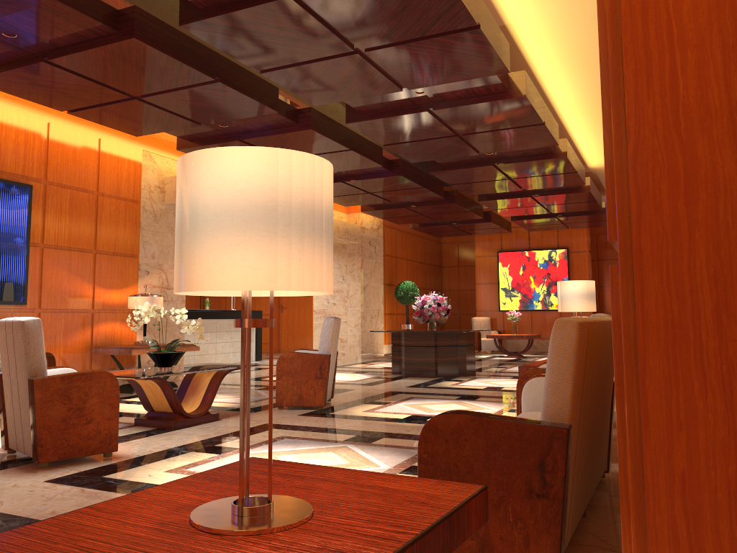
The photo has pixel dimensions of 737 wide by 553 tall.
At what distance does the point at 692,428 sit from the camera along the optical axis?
1123mm

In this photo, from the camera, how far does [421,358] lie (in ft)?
33.5

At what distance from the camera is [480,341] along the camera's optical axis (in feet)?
57.3

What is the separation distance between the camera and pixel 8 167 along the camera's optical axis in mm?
7546

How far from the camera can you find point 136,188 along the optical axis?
934 cm

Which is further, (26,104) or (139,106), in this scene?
(26,104)

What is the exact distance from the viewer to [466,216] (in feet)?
48.4

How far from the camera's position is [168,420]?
18.2 ft

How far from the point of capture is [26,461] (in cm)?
427

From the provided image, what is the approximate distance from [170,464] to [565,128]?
8992mm

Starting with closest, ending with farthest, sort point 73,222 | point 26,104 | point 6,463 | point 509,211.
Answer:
point 6,463, point 26,104, point 73,222, point 509,211

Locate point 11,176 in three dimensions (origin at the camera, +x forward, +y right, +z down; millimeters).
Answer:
(7594, -4255, -892)

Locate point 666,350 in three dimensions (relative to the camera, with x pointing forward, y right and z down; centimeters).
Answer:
(115, 54, 18)

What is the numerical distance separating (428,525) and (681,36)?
105 centimetres

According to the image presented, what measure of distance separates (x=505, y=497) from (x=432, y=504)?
983mm

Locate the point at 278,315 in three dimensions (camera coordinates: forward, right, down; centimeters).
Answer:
(1800, -253, 181)

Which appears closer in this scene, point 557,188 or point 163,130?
point 163,130

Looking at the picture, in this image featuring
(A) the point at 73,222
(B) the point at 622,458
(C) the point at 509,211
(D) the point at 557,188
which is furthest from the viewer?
(C) the point at 509,211

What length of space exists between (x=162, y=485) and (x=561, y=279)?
1716 centimetres

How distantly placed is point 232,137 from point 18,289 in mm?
3173

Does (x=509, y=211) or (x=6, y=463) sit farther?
(x=509, y=211)

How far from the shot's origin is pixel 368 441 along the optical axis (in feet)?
16.2

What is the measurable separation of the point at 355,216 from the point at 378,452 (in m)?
11.1
